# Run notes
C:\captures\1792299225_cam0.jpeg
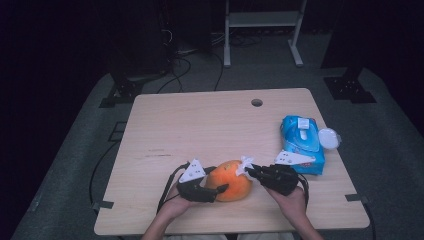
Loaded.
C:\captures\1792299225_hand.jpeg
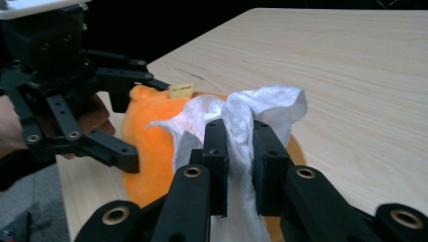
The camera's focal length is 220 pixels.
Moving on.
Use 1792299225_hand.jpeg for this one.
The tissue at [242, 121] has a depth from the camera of 3.7 inches.
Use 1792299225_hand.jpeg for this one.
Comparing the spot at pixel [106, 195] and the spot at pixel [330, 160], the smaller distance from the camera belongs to the spot at pixel [330, 160].
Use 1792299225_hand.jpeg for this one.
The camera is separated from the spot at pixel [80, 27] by 6.9 inches.
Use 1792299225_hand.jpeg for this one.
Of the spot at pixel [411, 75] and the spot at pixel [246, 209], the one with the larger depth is the spot at pixel [411, 75].
